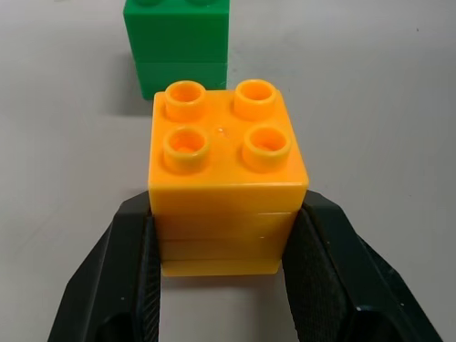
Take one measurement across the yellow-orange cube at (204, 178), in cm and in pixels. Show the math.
True size ≈ 3.3 cm
Edges: (147, 180), (307, 176)
Apparent size = sqrt((307 - 147)^2 + (180 - 176)^2) = 160 px
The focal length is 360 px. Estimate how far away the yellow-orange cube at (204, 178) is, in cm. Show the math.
Distance from the camera = focal length * true size / apparent size = 360 * 3.3 / 160 = 7.4 cm
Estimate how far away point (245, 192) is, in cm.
7.4
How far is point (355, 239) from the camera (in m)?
0.068
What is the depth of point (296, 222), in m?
0.081
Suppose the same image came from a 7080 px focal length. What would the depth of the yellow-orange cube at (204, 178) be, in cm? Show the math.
Distance from the camera = focal length * true size / apparent size = 7080 * 3.3 / 160 = 146.0 cm
